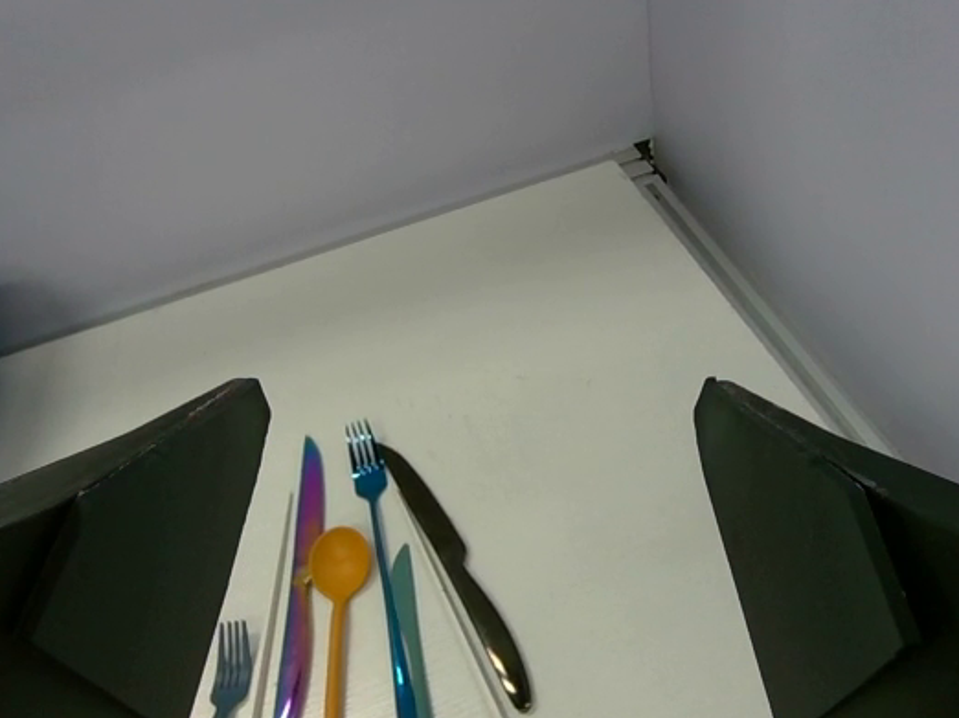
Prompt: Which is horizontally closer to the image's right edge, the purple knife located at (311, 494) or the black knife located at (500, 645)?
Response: the black knife

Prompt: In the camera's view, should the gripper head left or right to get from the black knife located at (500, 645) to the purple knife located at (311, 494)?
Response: left

